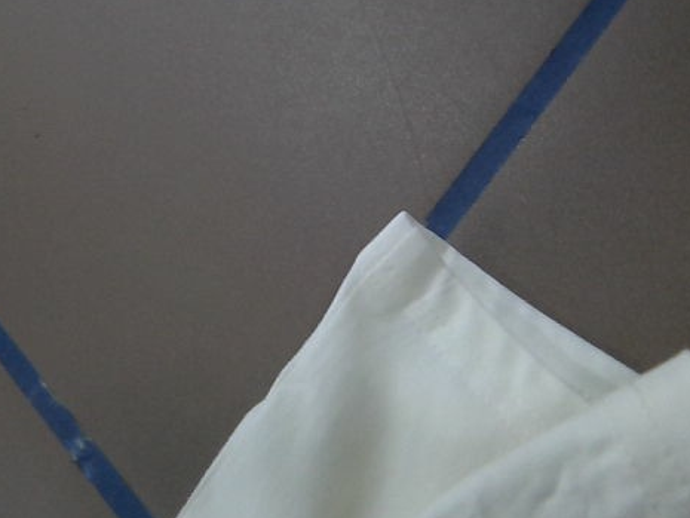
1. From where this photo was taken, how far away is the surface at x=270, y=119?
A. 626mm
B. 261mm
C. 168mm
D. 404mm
B. 261mm
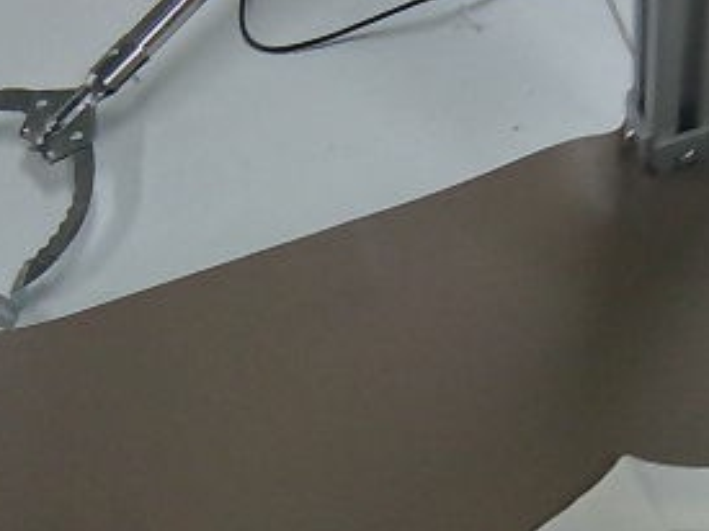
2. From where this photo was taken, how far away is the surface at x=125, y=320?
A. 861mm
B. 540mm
B. 540mm
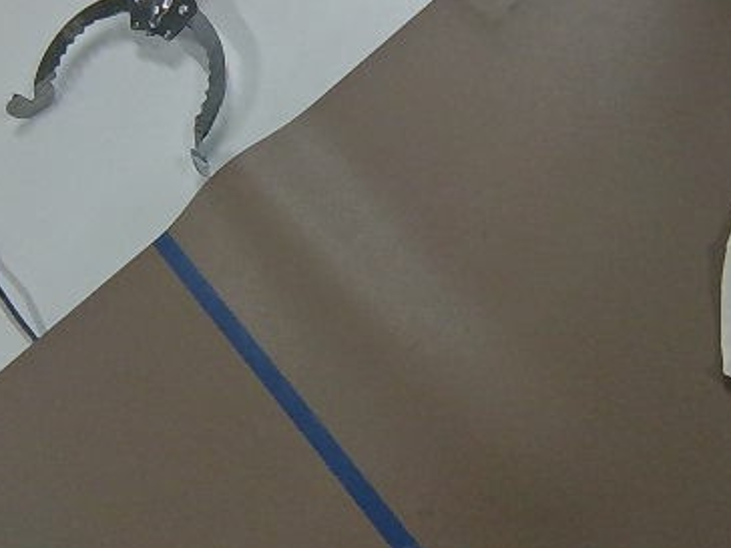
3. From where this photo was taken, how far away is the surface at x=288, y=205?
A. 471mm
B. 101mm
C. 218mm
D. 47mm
A. 471mm
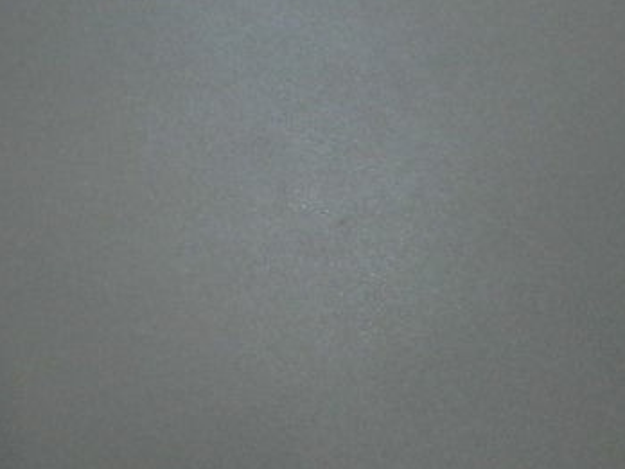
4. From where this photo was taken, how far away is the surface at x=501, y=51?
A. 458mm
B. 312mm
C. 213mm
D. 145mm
B. 312mm
